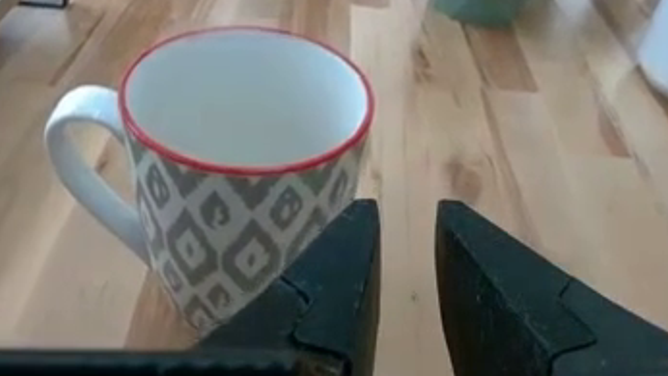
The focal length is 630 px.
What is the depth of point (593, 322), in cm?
6.4
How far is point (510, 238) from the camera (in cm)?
8.9
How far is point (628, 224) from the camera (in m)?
0.335
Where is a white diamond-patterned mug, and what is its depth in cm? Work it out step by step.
Pixel: (240, 108)
Edges: (116, 236), (325, 47)
Apparent span = √((325 - 116)² + (236 - 47)²) = 282 px
Real span ≈ 10.7 cm
Depth = focal length · real span / apparent span = 630 · 10.7 / 282 = 23.9 cm
